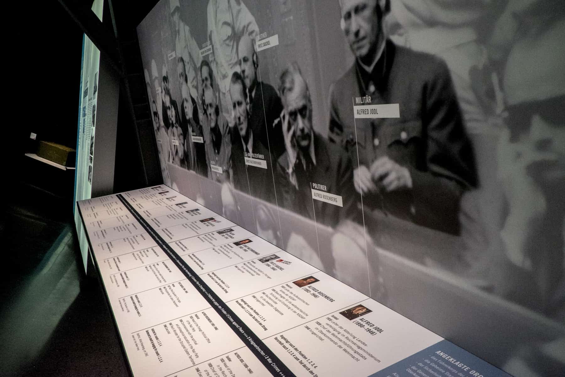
depth of the white label tag @ (377,111)
Report lengths in m.

It's about 1.99 meters away.

